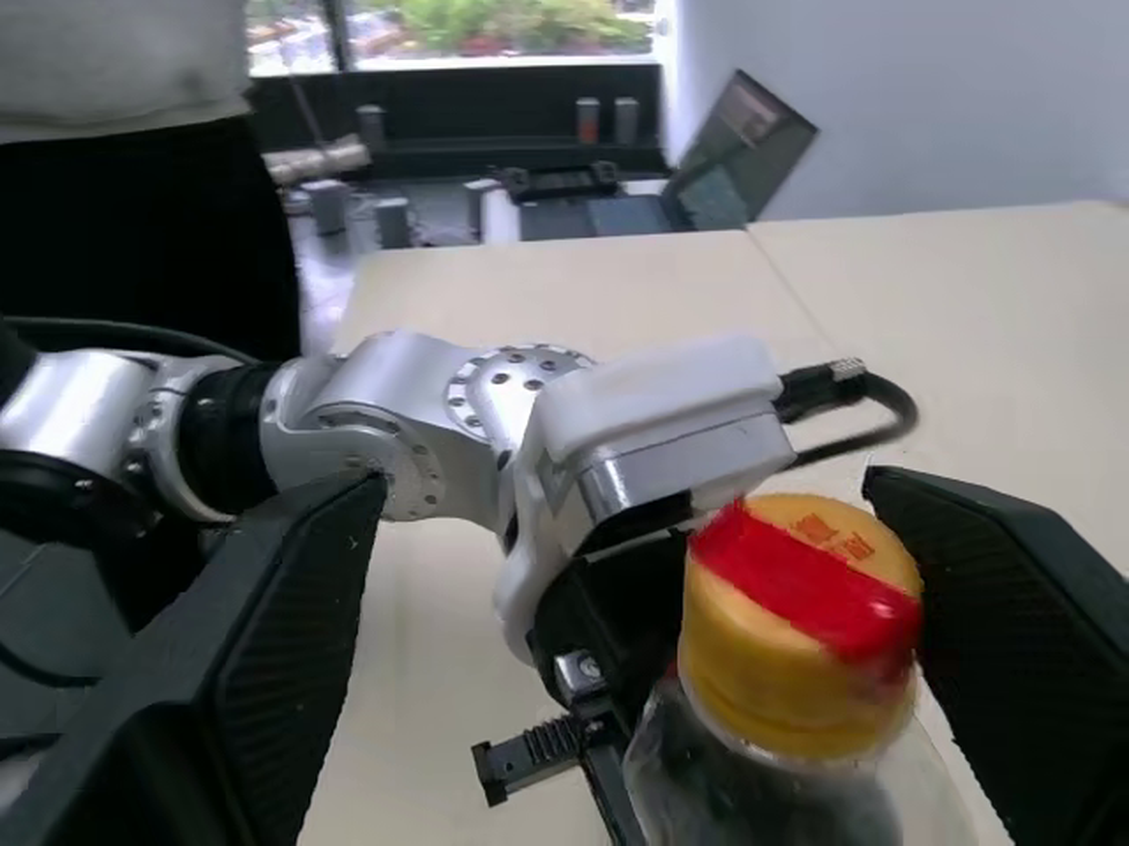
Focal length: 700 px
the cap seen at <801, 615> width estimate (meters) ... 0.027
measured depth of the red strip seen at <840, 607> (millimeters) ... 83
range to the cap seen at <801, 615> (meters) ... 0.082
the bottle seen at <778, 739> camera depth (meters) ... 0.085
